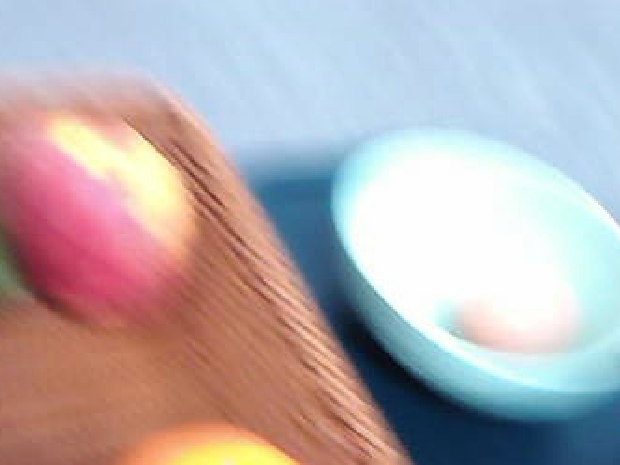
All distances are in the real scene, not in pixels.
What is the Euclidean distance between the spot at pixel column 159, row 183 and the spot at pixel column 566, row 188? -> 207 millimetres
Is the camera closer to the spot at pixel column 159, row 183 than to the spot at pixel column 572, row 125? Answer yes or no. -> Yes
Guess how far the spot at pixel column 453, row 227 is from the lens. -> Its depth is about 443 millimetres.
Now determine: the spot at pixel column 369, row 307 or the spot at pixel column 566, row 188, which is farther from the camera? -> The spot at pixel column 566, row 188, I'd say.
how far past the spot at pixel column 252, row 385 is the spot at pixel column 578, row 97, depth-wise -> 294 millimetres farther.
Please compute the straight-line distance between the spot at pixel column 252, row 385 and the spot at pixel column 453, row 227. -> Around 163 millimetres, point to point.
